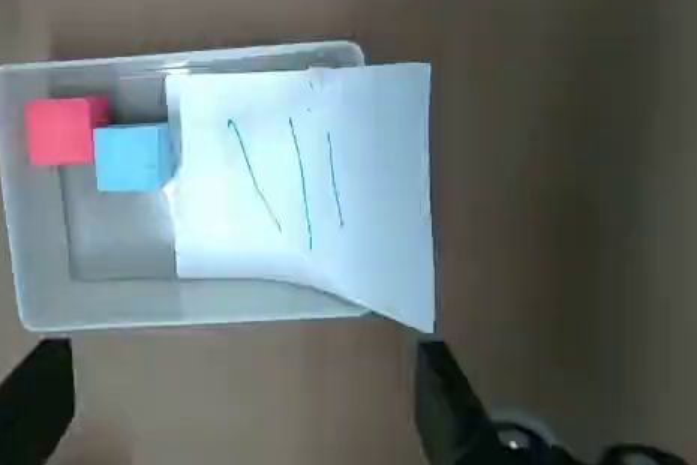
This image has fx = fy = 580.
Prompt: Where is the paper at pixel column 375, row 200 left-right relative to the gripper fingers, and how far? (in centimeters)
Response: right by 8.4

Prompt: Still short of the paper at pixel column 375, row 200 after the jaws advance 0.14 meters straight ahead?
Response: yes

